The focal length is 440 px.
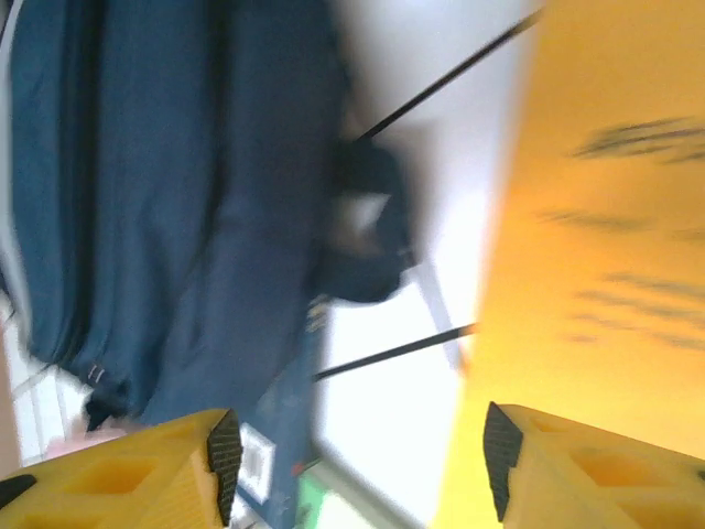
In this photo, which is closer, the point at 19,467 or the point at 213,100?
the point at 213,100

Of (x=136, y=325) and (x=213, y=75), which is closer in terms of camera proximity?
(x=213, y=75)

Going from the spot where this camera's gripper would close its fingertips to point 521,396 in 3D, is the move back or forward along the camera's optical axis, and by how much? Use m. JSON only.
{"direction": "forward", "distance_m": 0.060}

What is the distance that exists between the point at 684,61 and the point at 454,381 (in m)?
0.134

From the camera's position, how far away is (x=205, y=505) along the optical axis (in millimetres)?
75

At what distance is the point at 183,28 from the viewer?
161 mm

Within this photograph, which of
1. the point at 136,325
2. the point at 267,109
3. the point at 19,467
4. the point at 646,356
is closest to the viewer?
the point at 646,356

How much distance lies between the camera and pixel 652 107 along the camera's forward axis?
124 mm

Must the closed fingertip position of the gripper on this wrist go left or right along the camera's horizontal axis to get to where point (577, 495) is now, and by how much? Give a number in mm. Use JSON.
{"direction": "right", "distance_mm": 28}

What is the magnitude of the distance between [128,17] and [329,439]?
0.215m

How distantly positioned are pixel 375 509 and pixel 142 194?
176mm

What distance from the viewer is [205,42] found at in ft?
0.526

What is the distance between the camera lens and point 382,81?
0.664 feet

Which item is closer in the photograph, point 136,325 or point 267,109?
point 267,109

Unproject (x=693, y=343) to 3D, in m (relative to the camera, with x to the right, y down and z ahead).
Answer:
(0.096, 0.021, 0.121)

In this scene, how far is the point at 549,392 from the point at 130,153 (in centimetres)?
18.4

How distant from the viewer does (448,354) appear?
0.187 metres

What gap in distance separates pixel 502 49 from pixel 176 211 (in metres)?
0.141

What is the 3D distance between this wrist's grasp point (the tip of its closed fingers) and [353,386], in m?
0.131

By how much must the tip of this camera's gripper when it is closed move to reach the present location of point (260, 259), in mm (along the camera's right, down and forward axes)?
(-37, -38, 71)

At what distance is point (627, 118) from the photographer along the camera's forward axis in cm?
12.8

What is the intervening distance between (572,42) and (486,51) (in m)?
0.041

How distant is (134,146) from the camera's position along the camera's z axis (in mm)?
176

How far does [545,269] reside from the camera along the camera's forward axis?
143mm

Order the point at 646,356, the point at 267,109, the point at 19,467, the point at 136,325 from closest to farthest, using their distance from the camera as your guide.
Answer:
the point at 646,356
the point at 267,109
the point at 136,325
the point at 19,467

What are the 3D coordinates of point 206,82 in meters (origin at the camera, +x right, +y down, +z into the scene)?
(-0.054, -0.069, 0.160)

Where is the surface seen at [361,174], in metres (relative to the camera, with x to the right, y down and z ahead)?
(0.004, -0.043, 0.200)
